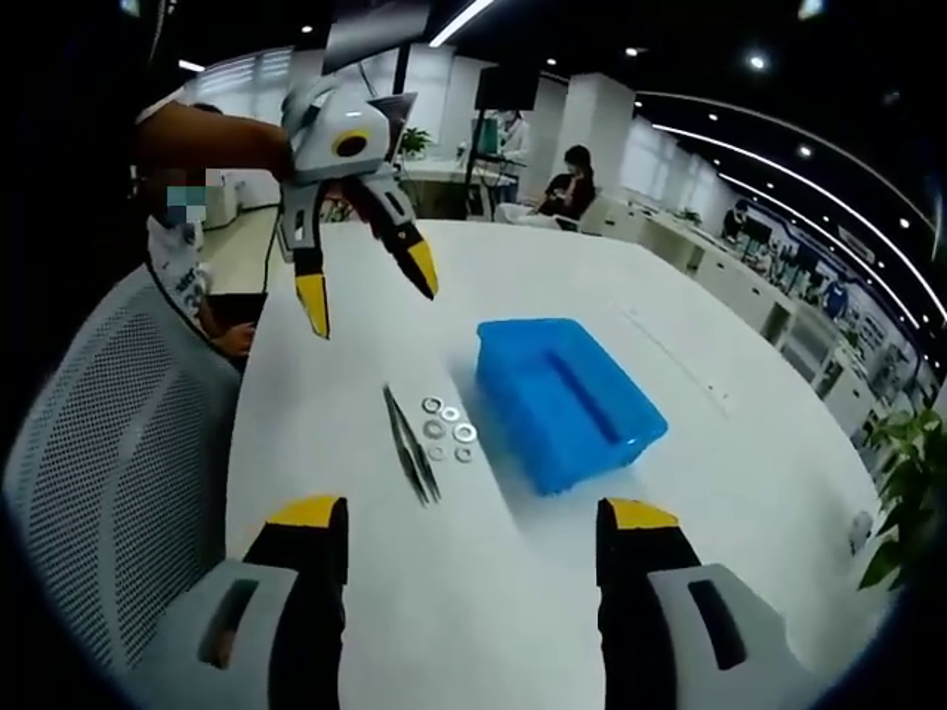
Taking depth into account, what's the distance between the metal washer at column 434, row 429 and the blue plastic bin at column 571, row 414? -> The distance from the metal washer at column 434, row 429 to the blue plastic bin at column 571, row 414 is 5 in.
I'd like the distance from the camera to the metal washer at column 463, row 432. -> The metal washer at column 463, row 432 is at a depth of 10 in.
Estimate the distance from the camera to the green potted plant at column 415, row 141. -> Relative to the camera, the green potted plant at column 415, row 141 sits at a depth of 96 in.
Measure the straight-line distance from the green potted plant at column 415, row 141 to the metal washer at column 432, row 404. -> distance from the green potted plant at column 415, row 141 to the metal washer at column 432, row 404 is roughly 122 in
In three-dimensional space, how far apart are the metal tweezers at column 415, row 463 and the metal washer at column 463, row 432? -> A straight line from the metal tweezers at column 415, row 463 to the metal washer at column 463, row 432 would be 2 in long.
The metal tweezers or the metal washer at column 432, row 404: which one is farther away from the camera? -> As for the metal tweezers and the metal washer at column 432, row 404, the farther away is the metal washer.
